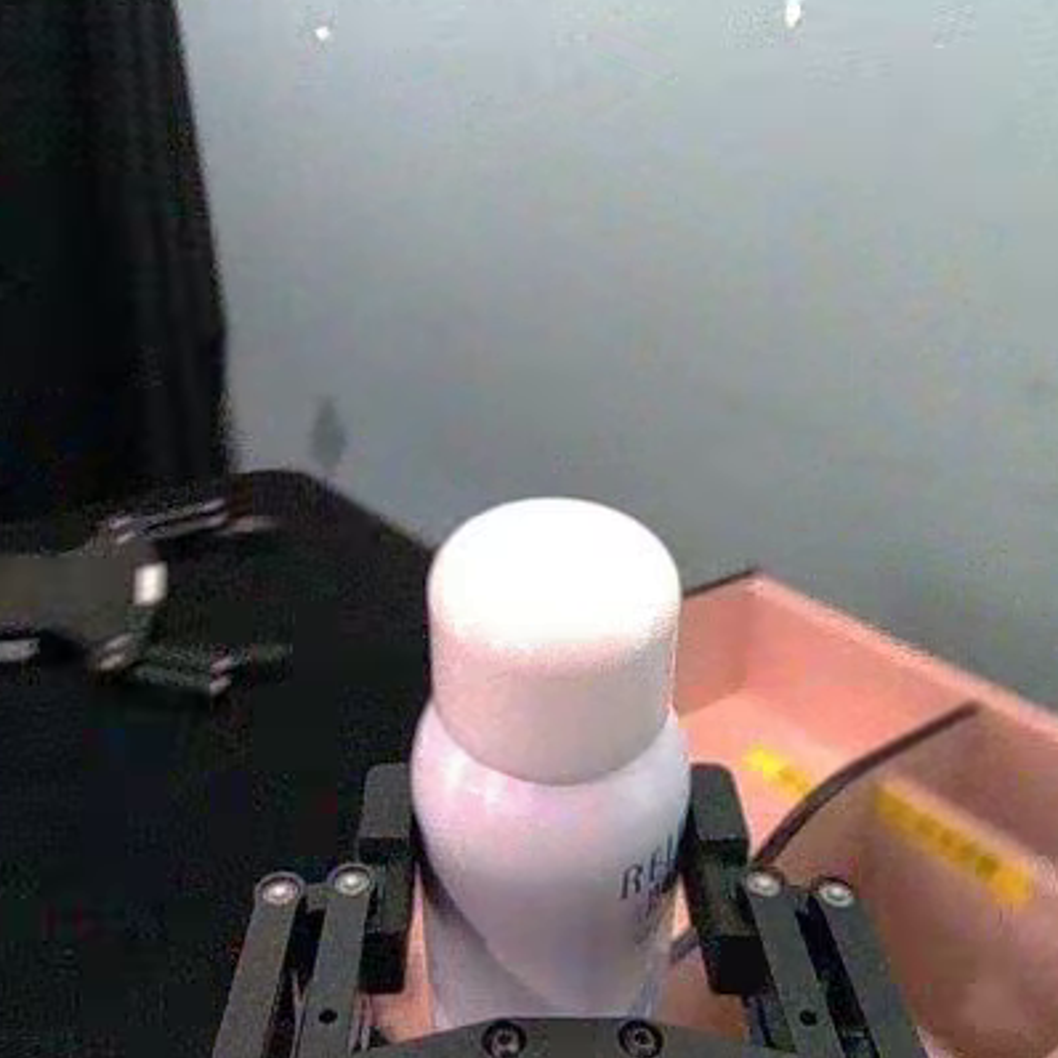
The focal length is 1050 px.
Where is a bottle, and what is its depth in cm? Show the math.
Pixel: (551, 766)
Edge pixels: (414, 767), (688, 754)
Apparent size = sqrt((688 - 414)^2 + (767 - 754)^2) = 274 px
True size: about 3.7 cm
Depth = focal length * true size / apparent size = 1050 * 3.7 / 274 = 14.2 cm
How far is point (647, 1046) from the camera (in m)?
0.101
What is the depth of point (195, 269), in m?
1.025
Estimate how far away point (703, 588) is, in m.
0.424
